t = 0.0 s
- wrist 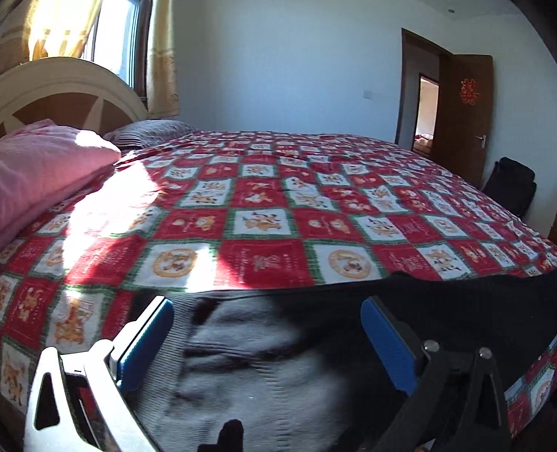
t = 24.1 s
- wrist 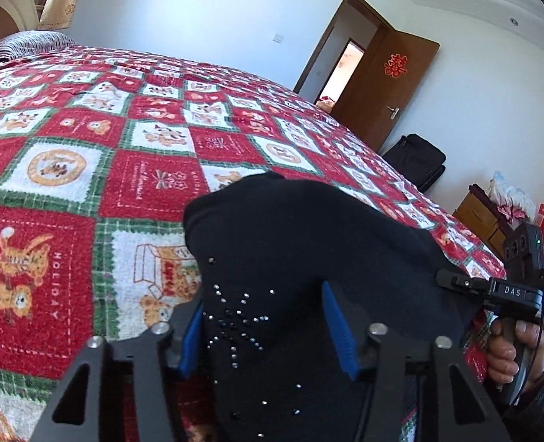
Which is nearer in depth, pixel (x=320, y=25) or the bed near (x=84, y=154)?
bed near (x=84, y=154)
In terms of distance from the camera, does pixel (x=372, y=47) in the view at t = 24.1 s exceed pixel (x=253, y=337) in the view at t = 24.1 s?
Yes
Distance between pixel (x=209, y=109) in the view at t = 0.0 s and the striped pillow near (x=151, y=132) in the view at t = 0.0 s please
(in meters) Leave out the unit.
1.317
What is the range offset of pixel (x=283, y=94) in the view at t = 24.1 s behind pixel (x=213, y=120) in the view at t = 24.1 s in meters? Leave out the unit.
0.649
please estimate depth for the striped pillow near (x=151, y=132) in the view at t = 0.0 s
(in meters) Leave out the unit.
0.958
